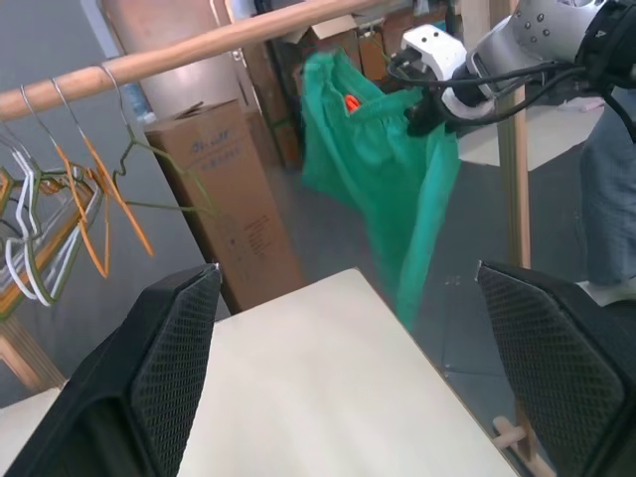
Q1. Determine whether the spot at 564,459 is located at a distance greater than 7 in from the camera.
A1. no

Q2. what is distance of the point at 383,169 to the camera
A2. 19.1 in

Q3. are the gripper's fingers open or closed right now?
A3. the gripper is open, with a wide gap between its two dark fingers.

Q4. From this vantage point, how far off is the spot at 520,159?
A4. 23.7 in

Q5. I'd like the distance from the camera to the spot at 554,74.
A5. 11.9 in

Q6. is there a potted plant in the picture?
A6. no

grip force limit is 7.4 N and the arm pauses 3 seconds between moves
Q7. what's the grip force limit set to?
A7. 7.4 N

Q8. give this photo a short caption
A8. robot workspace with a clothes rail

